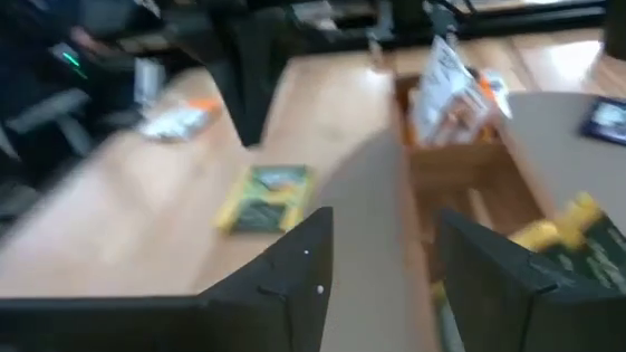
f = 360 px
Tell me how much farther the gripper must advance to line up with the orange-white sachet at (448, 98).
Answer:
13.9cm.
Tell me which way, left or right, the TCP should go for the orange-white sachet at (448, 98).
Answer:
Right.
